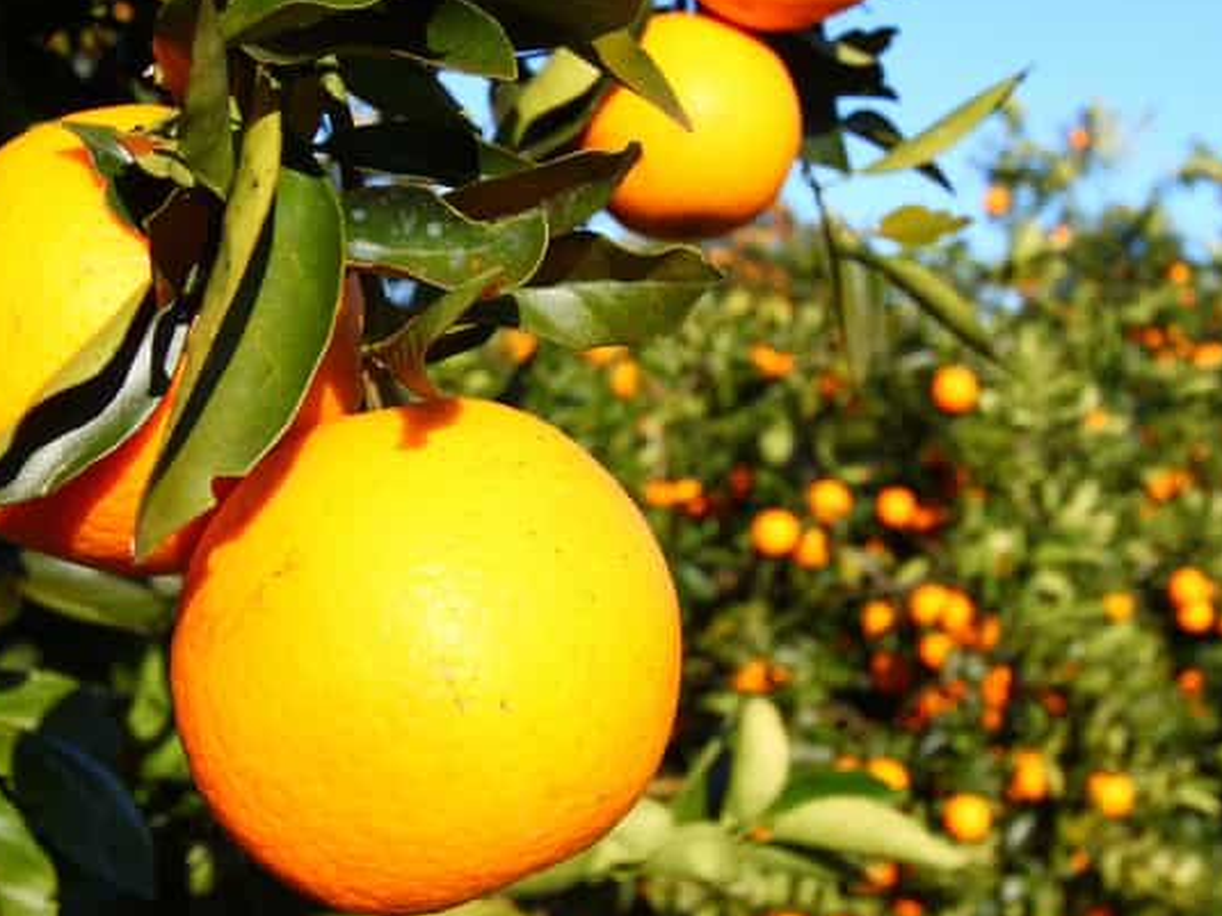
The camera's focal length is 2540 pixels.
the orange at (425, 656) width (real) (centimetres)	7.8
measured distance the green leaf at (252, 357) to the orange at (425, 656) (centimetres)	5.5
